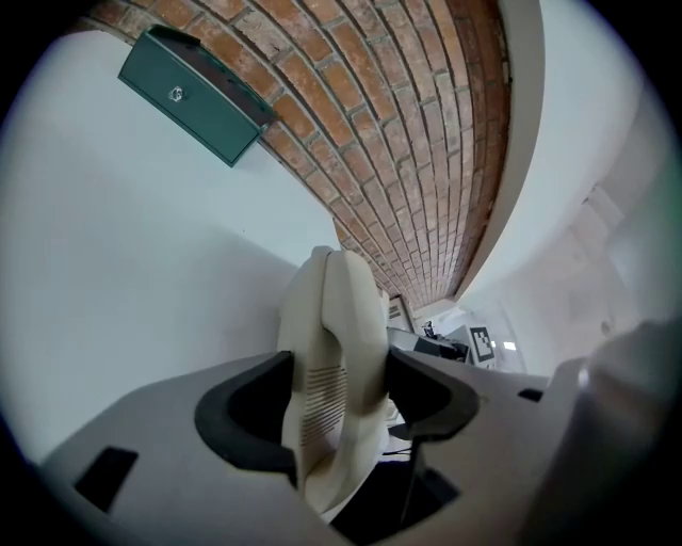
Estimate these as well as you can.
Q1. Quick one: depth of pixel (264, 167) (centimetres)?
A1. I'd estimate 26.1 cm.

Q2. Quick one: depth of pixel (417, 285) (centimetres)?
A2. I'd estimate 135.4 cm.

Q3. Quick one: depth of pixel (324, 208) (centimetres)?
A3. I'd estimate 47.3 cm.

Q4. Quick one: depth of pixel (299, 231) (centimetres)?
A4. I'd estimate 28.9 cm.

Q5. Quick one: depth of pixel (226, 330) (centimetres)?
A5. I'd estimate 11.0 cm.

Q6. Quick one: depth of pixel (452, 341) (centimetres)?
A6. I'd estimate 18.8 cm.

